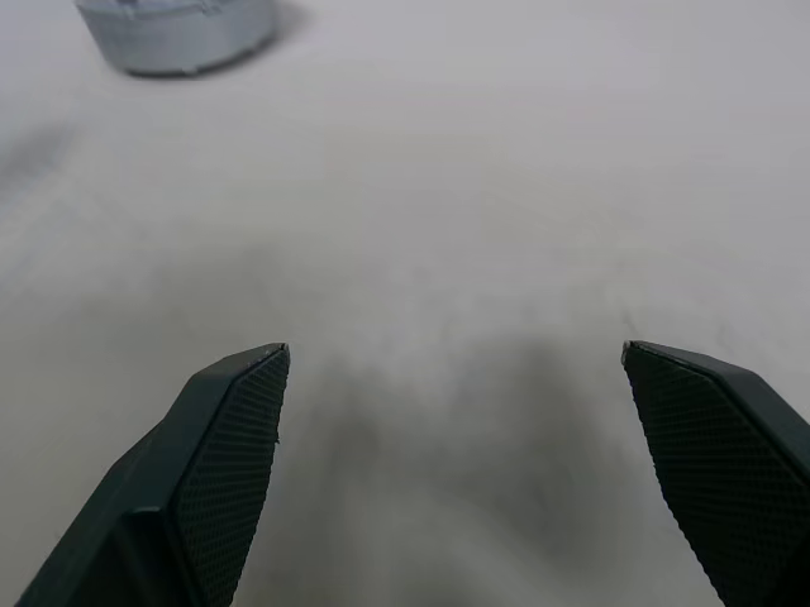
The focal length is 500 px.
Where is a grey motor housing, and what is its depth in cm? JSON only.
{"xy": [144, 37], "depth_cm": 23.2}
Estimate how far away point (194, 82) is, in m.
0.241
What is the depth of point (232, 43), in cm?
24.5
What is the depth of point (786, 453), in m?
0.061
